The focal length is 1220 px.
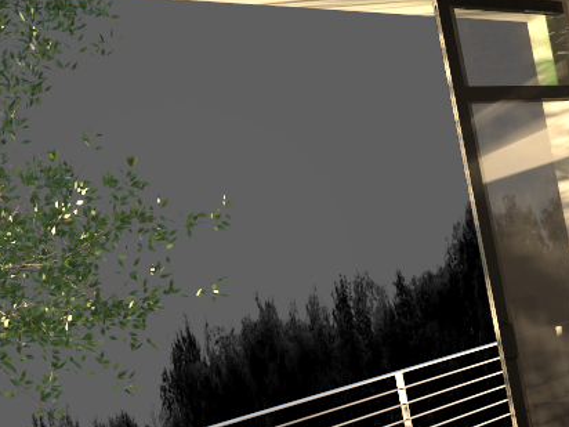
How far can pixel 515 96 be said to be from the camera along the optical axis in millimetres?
5685

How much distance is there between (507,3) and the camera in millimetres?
5771

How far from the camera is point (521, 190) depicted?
5597 mm

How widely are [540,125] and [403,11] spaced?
1.02 meters

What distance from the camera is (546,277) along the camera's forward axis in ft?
18.5

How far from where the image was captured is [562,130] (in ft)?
19.5

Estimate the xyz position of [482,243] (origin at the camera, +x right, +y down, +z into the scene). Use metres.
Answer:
(0.86, 0.13, 5.29)

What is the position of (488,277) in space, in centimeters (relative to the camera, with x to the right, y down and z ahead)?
(89, 28, 529)

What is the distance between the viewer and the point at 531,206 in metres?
5.63

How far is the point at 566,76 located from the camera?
19.9ft

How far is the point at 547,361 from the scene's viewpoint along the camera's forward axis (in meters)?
5.51

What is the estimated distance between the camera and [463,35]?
17.9 ft

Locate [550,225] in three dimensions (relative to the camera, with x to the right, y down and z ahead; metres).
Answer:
(1.25, 0.06, 5.72)
